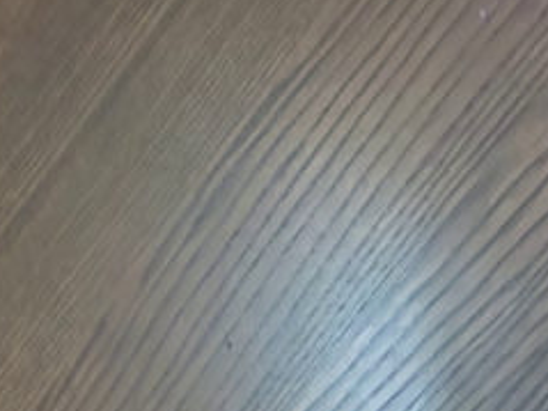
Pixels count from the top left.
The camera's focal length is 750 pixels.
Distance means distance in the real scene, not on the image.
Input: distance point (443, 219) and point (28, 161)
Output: ~24.9 cm
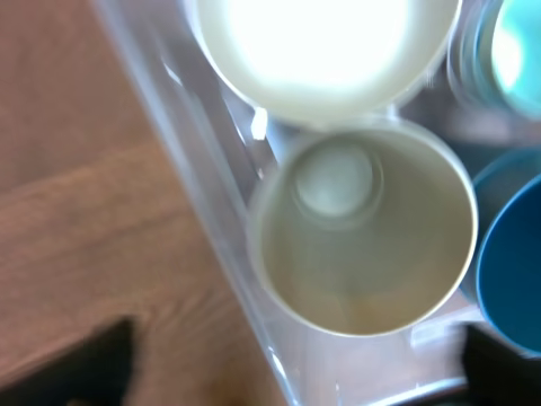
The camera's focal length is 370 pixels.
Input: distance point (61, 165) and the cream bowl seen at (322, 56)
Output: ~26.4 cm
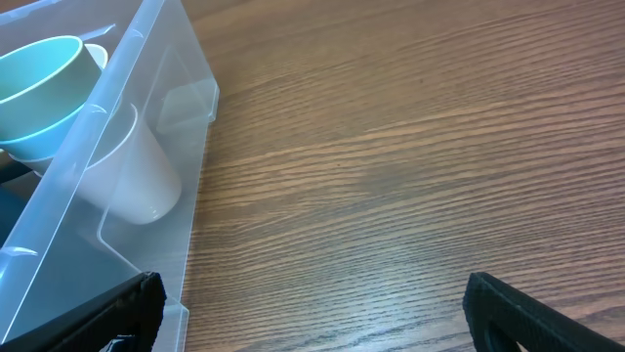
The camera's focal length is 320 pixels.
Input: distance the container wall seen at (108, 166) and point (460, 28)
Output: ~35.5 cm
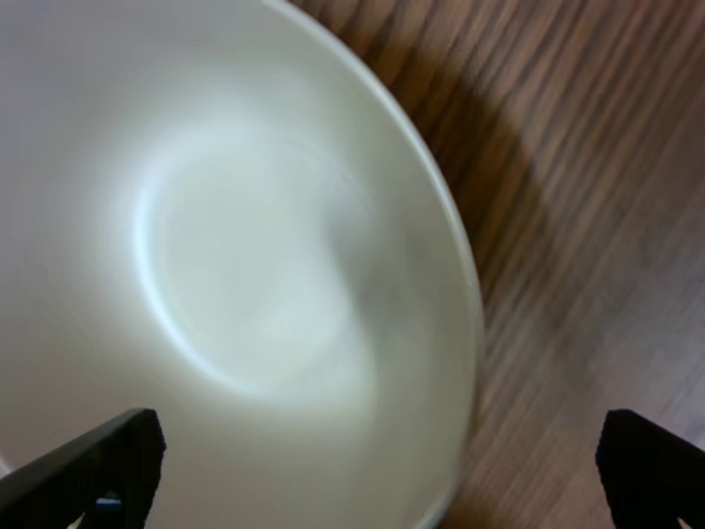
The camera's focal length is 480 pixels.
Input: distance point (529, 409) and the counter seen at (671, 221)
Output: ~8.0 cm
